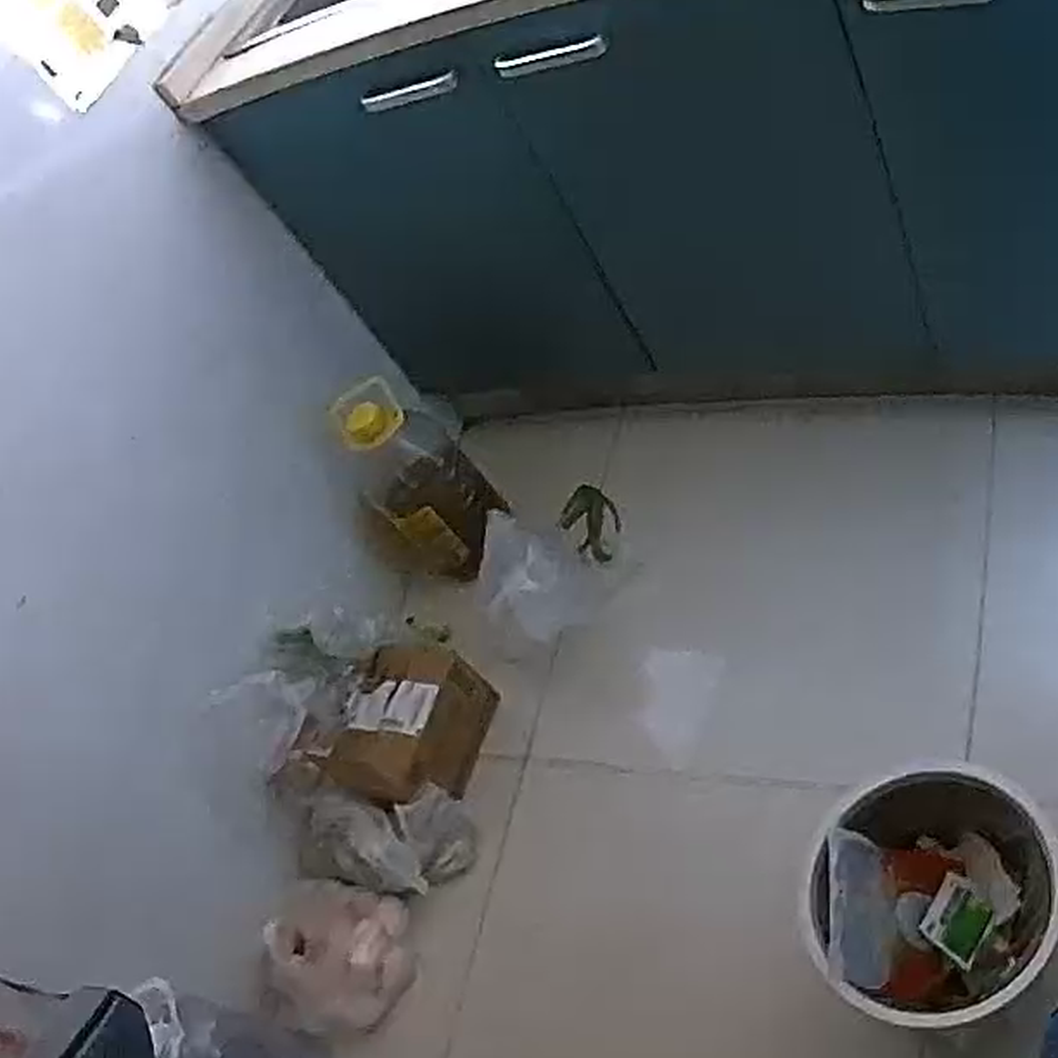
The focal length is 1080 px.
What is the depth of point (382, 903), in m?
1.422
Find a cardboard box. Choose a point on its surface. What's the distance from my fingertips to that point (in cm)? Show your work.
Where the fingertips would meet: pixel (599, 984), depth ~ 12.9 cm
Cardboard box: pixel (424, 709), depth ~ 140.9 cm
Forward = object depth - fingertip depth = 140.9 - 12.9 = 128.0 cm
Right of the fingertips ~ -22.1 cm
Down from the fingertips ~ -0.9 cm
Total distance = sqrt(forward**2 + right**2 + down**2) = sqrt(128.0**2 + (-22.1)**2 + (-0.9)**2) = 129.9 cm
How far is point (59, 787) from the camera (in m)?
1.126
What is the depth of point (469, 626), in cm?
162.1
